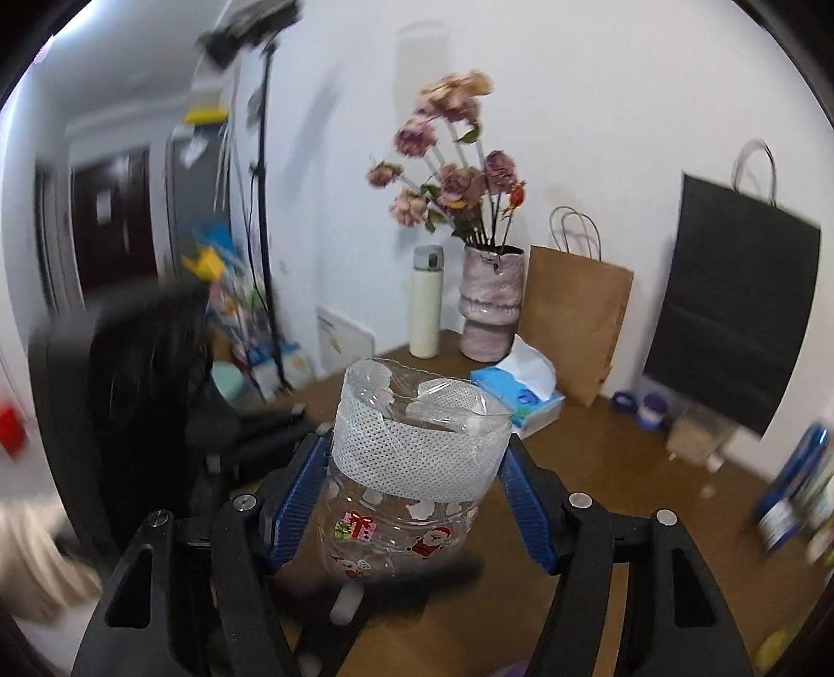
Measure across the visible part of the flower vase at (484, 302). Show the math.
Real span ~ 12.4 cm
Endpoints: (460, 300), (520, 307)
Apparent span = sqrt((520 - 460)**2 + (307 - 300)**2) = 60 px
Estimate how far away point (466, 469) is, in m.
0.10
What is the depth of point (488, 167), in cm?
43.2
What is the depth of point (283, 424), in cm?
16.1
